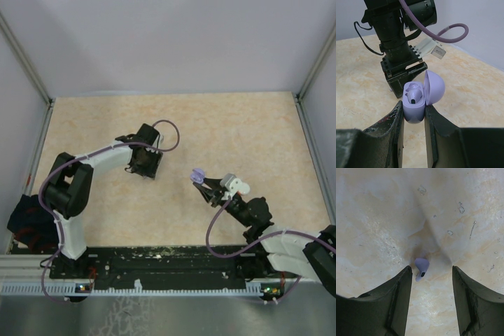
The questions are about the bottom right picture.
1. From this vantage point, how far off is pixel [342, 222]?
about 13.3 centimetres
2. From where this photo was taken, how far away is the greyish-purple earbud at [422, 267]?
about 14.9 centimetres
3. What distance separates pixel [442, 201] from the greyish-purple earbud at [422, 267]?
about 7.1 centimetres
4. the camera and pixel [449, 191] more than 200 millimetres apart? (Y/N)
N
